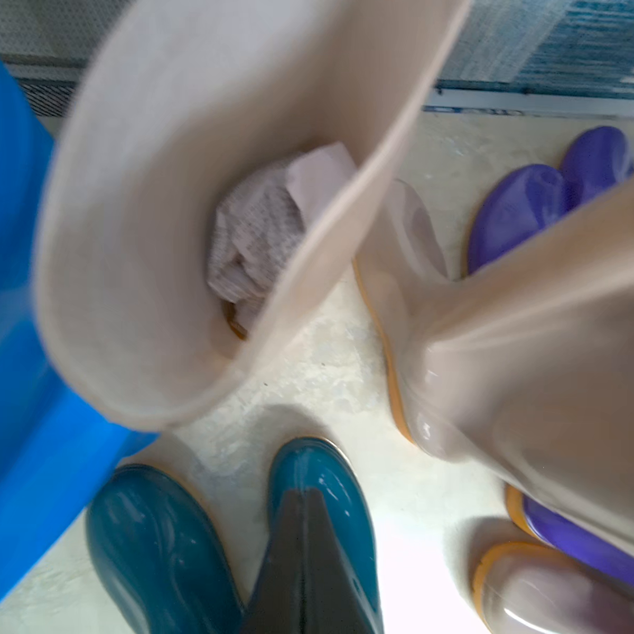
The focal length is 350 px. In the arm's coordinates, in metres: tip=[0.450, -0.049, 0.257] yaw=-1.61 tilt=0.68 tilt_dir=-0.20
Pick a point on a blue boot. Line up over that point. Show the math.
Blue boot: pixel (160, 562)
Going straight down, the gripper lands at: (274, 422)
Offset right in the picture: about -0.081 m
Offset up in the picture: about -0.084 m
Picture right, in the arm's axes = (cos(yaw), sin(yaw)) = (cos(-1.61), sin(-1.61)) = (-0.039, -0.999)
Picture up, in the arm's axes = (-sin(yaw), cos(yaw)) = (0.999, -0.039)
Move = offset right * picture right + offset up * picture up = -0.081 * (-0.039, -0.999) + (-0.084) * (0.999, -0.039) = (-0.081, 0.084) m
Goal = tip + move = (0.450, -0.049) + (-0.081, 0.084) = (0.369, 0.035) m
Distance to move = sqrt((-0.081)^2 + 0.084^2) = 0.117 m
Lined up before the move (within 0.02 m)? 0.117 >= 0.02, so no
